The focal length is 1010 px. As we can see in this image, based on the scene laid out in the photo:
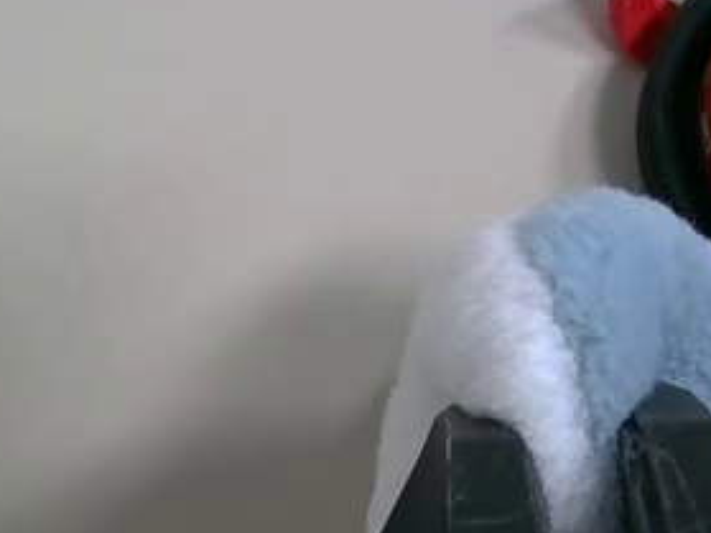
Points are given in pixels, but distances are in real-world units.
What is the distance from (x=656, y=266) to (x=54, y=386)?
8.6cm

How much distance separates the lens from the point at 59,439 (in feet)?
0.457

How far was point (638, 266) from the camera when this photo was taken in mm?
97

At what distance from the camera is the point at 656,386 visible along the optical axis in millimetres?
91

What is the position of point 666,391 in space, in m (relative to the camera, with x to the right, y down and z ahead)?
(0.028, 0.011, 0.089)

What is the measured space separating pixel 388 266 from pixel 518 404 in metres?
0.086

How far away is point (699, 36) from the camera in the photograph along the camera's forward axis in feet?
0.645

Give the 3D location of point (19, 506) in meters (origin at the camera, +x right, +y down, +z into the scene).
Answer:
(-0.043, 0.031, 0.133)

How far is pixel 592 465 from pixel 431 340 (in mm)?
20

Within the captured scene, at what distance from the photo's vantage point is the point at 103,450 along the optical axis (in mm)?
139

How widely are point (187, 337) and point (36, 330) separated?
0.070ft

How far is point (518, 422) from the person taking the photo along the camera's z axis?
7.9 centimetres

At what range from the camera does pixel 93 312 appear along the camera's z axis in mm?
152

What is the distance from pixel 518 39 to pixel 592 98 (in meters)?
0.020

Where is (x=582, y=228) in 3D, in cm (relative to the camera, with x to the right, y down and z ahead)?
(2.2, -0.4, 9.5)

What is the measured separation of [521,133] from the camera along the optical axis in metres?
0.189

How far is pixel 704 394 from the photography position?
0.097m
